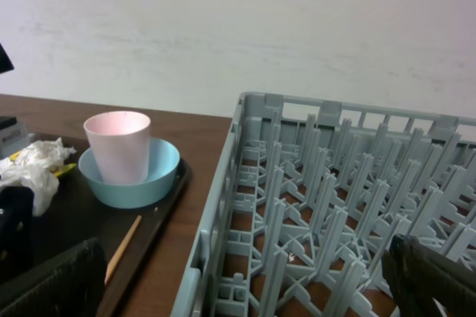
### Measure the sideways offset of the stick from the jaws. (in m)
left 0.12

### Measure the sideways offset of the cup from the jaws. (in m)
left 0.13

